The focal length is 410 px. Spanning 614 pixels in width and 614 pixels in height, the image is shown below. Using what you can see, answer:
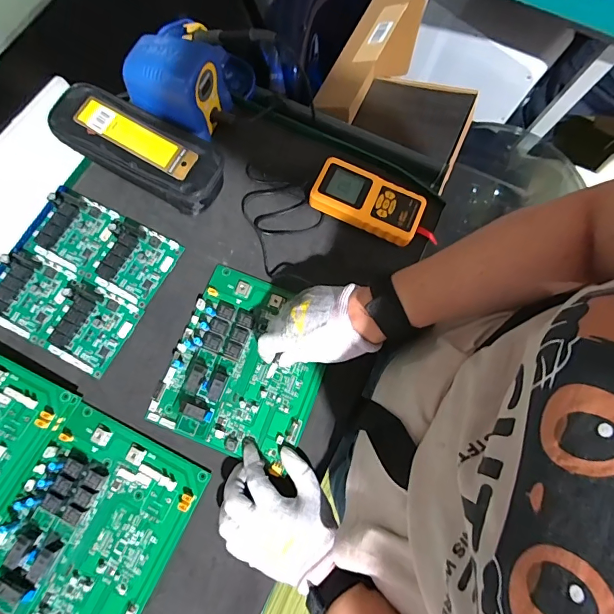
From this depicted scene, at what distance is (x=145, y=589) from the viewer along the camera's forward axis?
418 millimetres

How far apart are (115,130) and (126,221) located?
11.3 centimetres

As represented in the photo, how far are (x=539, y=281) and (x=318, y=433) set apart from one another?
275 mm

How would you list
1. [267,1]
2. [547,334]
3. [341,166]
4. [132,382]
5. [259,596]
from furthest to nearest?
[267,1]
[341,166]
[132,382]
[259,596]
[547,334]

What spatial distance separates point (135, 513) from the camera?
43.3 centimetres

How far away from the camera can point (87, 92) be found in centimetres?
51.0

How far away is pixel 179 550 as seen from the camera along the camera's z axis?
0.435 m

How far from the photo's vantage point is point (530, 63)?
1.001 metres

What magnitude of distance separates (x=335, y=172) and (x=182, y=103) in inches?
8.20

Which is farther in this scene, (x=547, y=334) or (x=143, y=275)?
(x=143, y=275)

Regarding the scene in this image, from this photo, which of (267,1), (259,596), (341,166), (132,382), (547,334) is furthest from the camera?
(267,1)

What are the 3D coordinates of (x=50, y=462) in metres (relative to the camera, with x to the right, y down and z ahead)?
(-0.278, 0.167, 0.436)

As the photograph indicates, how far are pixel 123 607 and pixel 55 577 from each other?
0.077 metres

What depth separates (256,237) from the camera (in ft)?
1.731

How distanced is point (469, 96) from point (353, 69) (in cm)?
36.9

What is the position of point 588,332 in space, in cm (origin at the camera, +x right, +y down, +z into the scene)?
(13.3, 1.2, 19.7)

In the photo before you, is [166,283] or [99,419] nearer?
[99,419]

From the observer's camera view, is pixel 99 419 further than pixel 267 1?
No

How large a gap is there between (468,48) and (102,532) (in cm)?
128.2

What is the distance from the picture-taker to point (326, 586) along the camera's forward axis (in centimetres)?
39.2

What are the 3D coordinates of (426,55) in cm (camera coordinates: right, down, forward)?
(33.3, -70.6, 112.3)

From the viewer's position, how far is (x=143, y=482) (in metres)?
0.439

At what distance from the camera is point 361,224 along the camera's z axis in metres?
0.520
